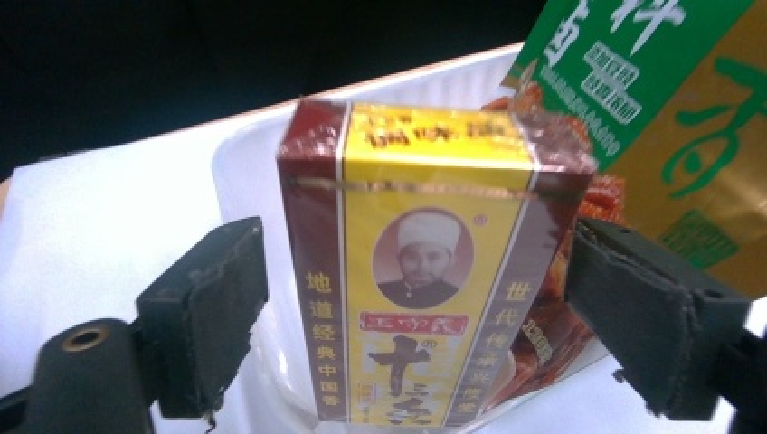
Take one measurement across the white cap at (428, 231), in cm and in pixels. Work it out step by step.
Actual size ≈ 1.3 cm
Endpoints: (398, 229), (458, 233)
Apparent size = √((458 − 398)² + (233 − 229)²) = 60 px
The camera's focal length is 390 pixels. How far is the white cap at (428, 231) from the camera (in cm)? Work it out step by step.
Distance from the camera = focal length × actual size ÷ apparent size = 390 × 1.3 ÷ 60 = 8.4 cm
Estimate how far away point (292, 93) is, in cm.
120.7
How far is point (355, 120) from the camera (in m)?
0.076
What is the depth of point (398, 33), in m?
1.219
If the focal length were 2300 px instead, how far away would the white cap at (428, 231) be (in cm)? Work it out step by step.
Distance from the camera = focal length × actual size ÷ apparent size = 2300 × 1.3 ÷ 60 = 49.8 cm
